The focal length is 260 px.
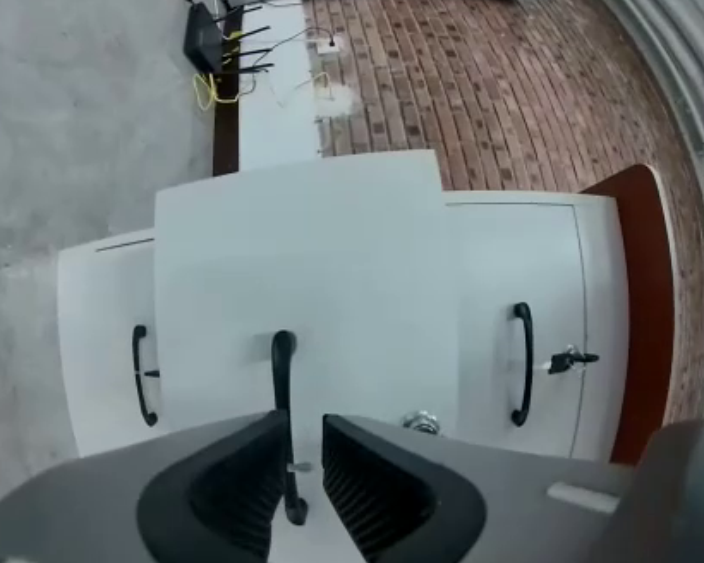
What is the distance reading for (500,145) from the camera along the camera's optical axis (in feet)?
2.702

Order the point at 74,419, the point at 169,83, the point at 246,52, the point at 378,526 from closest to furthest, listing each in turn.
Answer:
the point at 378,526
the point at 74,419
the point at 169,83
the point at 246,52

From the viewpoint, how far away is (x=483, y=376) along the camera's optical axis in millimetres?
226

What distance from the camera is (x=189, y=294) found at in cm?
12.9

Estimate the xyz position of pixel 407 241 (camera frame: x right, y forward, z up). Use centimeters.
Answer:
(3.0, 13.8, 2.1)

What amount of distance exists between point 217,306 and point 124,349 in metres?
0.214

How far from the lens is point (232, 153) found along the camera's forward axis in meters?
0.751

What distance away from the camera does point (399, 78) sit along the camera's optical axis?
0.838 meters

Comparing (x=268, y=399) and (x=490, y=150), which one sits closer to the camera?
(x=268, y=399)

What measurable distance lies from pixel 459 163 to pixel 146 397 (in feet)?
3.232

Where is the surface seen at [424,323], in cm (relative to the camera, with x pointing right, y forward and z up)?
(3.8, 13.3, -2.1)

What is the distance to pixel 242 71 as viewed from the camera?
70.7 centimetres

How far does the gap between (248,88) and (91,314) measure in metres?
0.942

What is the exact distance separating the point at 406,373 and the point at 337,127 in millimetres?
897

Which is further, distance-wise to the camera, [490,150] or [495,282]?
[490,150]

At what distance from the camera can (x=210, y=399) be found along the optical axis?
4.94 inches

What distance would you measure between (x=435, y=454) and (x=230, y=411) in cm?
11.1

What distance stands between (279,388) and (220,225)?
96mm

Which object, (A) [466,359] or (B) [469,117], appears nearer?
(A) [466,359]

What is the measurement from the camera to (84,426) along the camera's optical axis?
211 mm

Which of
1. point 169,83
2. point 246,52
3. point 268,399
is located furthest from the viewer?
point 246,52

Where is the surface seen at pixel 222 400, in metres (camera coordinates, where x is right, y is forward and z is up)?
(-0.071, 0.126, -0.069)

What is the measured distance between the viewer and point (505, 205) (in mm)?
239
